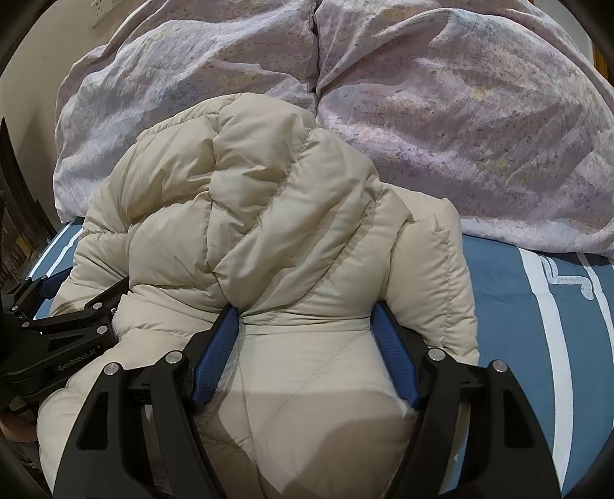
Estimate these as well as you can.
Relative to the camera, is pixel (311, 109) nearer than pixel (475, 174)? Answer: No
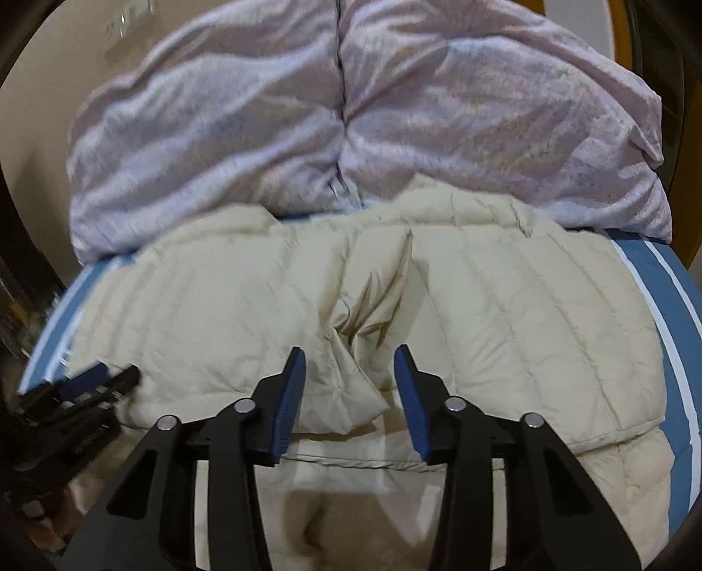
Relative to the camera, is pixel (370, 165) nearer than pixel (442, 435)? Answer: No
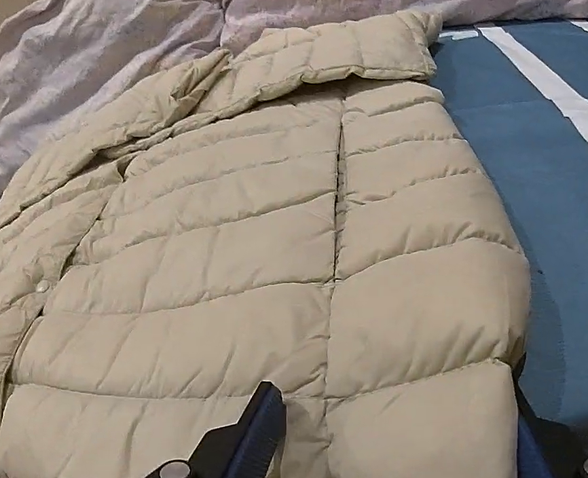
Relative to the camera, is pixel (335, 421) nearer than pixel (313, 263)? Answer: Yes
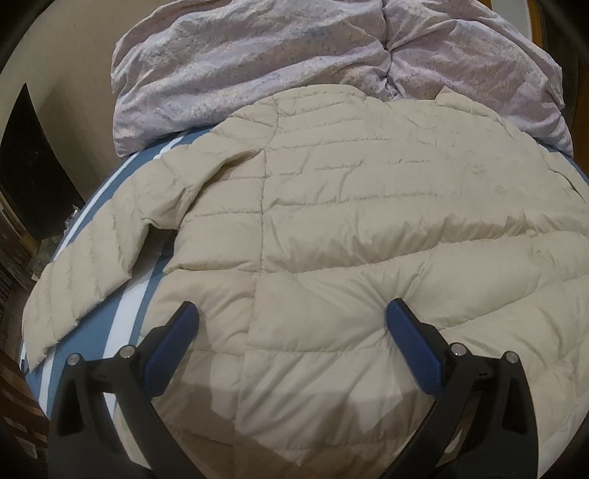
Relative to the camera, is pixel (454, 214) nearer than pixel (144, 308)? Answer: Yes
